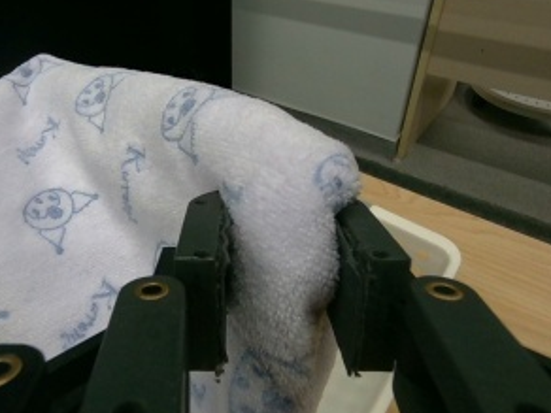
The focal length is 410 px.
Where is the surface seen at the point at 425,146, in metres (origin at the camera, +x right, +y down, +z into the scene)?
(0.540, -0.220, 1.539)

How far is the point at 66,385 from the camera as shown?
6.1 centimetres

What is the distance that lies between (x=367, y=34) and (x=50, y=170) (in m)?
1.29

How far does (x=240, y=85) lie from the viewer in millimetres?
1650

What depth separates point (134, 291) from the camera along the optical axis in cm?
6.6

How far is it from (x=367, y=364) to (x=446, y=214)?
14.30 inches

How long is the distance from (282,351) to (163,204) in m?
0.06

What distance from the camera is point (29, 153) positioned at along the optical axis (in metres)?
0.15

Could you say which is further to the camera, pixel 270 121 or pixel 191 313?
pixel 270 121

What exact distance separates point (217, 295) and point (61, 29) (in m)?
1.02

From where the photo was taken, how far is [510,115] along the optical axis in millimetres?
1702

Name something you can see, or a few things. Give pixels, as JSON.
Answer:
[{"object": "basket", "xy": [412, 247]}]

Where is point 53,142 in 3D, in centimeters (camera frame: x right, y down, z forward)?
(-8.6, -2.5, 15.1)

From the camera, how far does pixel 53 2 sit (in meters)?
0.83

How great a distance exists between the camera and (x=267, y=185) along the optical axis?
0.09 m

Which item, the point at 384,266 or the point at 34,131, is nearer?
the point at 384,266

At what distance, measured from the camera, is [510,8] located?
3.547 feet

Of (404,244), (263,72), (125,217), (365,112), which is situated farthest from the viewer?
(263,72)
